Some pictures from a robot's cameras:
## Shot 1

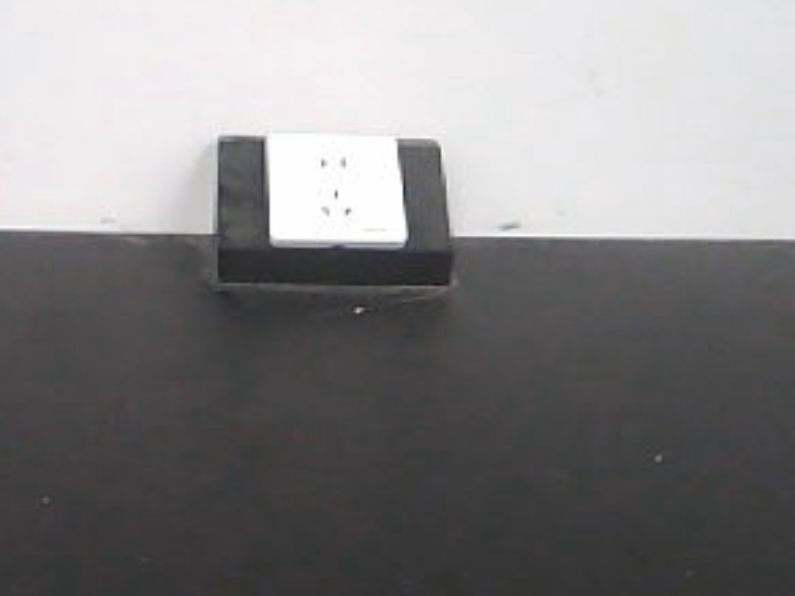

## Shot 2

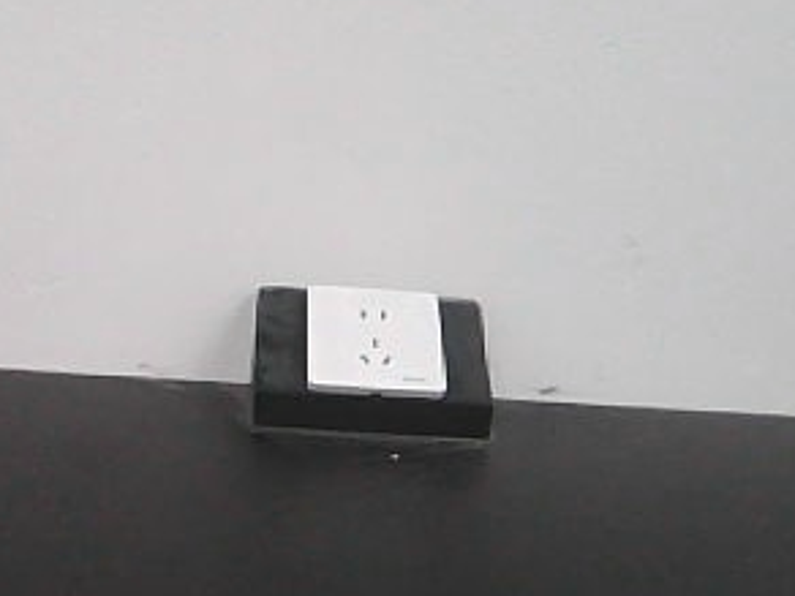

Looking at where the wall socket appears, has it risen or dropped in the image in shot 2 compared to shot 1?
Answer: Dropped.
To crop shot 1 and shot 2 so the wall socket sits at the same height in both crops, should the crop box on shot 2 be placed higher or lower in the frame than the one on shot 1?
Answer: Lower.
